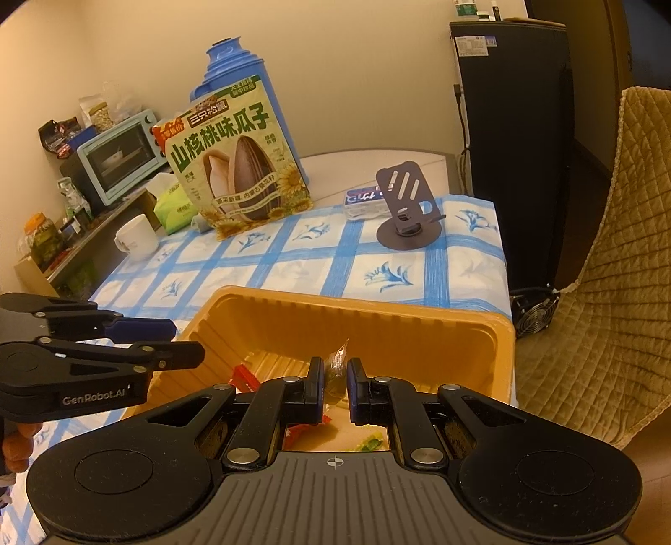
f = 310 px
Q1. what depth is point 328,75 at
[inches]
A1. Depth: 35.9 in.

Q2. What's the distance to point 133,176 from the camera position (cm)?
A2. Somewhere near 111.3 cm.

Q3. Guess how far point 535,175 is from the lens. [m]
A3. I'd say 0.651 m.

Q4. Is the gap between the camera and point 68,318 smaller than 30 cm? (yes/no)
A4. Yes

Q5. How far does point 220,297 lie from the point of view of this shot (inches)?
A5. Roughly 11.9 in from the viewpoint.

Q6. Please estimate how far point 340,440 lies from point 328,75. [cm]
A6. Somewhere around 110.5 cm.

